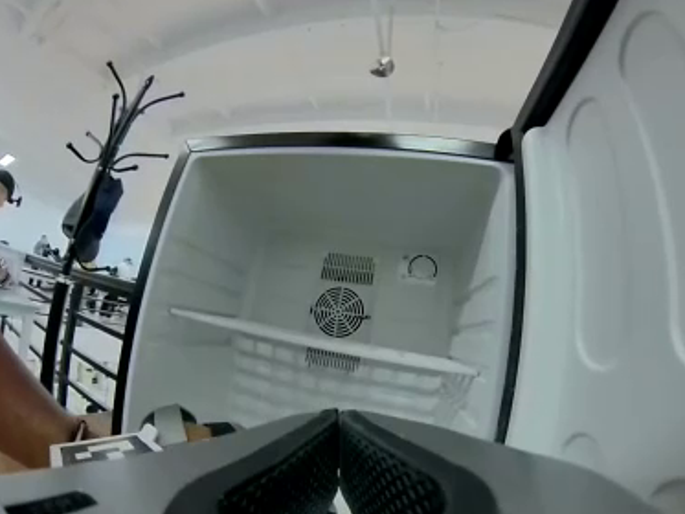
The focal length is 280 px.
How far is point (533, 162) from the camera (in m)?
0.183
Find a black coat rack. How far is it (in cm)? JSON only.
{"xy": [107, 164], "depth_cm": 91.9}
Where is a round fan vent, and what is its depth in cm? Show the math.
Pixel: (340, 314)
Opposite edges: (321, 295), (356, 330)
Apparent span = √((356 - 321)² + (330 - 295)²) = 49 px
Physical span ≈ 8.6 cm
Depth = focal length · physical span / apparent span = 280 · 8.6 / 49 = 49.1 cm
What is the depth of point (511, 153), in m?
0.254
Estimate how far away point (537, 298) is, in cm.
15.4
